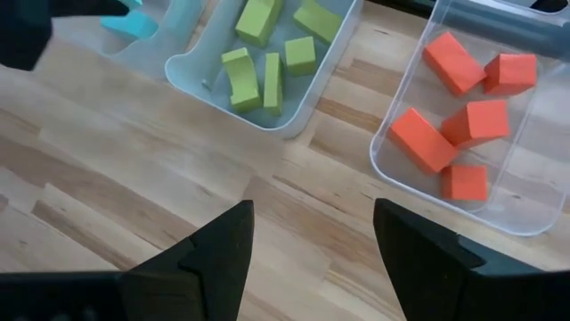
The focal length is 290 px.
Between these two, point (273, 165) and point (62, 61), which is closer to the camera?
point (273, 165)

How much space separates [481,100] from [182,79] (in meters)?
0.308

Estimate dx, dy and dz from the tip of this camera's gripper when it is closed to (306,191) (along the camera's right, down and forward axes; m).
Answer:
(0.007, 0.014, 0.208)

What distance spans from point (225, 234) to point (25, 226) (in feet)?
1.449

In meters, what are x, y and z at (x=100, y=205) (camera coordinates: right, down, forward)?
(-0.236, 0.055, 0.354)

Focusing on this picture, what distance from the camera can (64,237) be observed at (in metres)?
0.356

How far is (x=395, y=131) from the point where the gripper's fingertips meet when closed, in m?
0.193

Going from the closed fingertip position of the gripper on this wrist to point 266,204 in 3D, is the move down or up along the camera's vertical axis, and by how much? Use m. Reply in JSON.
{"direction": "down", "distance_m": 0.030}

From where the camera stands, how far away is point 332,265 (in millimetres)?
302

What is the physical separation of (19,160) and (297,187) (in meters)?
0.377

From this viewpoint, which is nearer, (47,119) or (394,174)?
(394,174)

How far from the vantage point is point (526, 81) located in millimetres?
261

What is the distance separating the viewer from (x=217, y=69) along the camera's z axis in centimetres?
34.3

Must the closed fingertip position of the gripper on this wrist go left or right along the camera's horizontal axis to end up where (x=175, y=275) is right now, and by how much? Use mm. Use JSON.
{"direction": "left", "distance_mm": 32}

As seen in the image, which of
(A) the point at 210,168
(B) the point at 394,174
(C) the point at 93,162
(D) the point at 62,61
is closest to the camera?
(B) the point at 394,174

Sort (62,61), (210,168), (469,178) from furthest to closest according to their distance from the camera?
(62,61) > (210,168) > (469,178)

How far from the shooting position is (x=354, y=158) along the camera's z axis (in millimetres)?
314

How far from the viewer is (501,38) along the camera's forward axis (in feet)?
0.975

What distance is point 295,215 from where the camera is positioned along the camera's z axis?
0.315 m

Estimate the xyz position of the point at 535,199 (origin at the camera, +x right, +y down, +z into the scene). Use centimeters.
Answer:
(24.2, 3.7, 28.2)

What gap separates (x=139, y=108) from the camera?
36.3 centimetres

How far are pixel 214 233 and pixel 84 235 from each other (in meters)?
0.369

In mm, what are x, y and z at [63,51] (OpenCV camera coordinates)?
(-314, -152, 394)

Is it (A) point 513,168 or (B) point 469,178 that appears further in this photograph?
(A) point 513,168

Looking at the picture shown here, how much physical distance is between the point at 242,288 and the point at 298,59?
0.259m

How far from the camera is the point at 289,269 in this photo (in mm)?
309

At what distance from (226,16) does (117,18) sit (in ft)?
0.460
